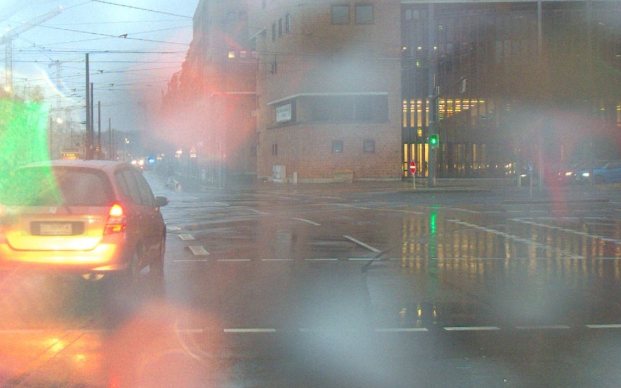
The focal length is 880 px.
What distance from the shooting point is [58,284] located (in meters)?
9.32

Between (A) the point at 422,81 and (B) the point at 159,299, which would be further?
(A) the point at 422,81

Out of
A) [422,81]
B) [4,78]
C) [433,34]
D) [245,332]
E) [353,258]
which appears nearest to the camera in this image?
[245,332]

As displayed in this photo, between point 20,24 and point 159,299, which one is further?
point 20,24

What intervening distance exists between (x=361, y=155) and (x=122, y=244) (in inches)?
2265

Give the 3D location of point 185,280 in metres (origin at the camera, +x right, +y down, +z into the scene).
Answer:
(-1.34, 0.88, 9.42)

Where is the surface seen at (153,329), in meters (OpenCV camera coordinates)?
(-1.45, 1.19, 8.15)

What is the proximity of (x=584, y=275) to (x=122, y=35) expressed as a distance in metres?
35.8

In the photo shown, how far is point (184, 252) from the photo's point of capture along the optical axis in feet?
31.4

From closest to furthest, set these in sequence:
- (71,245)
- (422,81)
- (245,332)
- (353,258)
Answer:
(245,332) < (71,245) < (353,258) < (422,81)

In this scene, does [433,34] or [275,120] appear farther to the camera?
[275,120]

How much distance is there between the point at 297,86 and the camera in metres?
67.4

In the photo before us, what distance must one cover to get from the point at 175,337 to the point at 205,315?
1232 millimetres

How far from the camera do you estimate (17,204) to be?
30.7ft

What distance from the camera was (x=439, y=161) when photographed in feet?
215

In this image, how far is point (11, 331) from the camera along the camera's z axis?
9228 mm

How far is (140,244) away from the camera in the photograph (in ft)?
31.8

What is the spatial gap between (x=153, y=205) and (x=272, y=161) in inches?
2662

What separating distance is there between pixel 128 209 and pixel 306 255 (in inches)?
2328

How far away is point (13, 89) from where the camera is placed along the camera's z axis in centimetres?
1110

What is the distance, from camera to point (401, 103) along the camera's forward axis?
66.3m

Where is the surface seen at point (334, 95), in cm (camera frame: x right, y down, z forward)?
(180, -720, 6706)

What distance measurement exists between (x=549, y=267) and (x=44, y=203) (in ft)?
118
